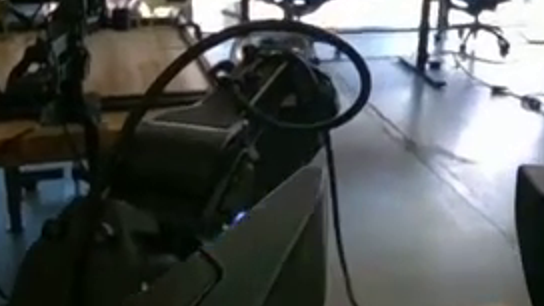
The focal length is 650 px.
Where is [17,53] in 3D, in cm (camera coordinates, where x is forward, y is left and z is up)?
(210.1, 76.5, 31.1)

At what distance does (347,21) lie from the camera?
196.89 inches

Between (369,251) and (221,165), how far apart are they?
234.8 cm

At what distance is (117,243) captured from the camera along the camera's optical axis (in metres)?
0.338

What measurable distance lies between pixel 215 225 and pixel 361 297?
6.862 ft

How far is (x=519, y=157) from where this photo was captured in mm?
3514

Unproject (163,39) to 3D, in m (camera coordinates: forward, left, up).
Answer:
(2.359, 0.376, 0.407)

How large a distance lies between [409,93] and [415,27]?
86.6 centimetres

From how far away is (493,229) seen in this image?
2.822 m

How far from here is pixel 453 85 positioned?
466.6cm

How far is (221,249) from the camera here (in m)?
0.079

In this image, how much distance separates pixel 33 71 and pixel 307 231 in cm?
161.6

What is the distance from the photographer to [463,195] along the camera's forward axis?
3.123 metres

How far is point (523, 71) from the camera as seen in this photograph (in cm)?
482.5

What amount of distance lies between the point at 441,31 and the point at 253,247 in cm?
531.2

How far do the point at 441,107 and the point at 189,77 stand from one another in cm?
276.0

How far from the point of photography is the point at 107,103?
5.646 ft

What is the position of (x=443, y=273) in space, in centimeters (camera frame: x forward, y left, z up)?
(252.9, -67.2, -46.8)
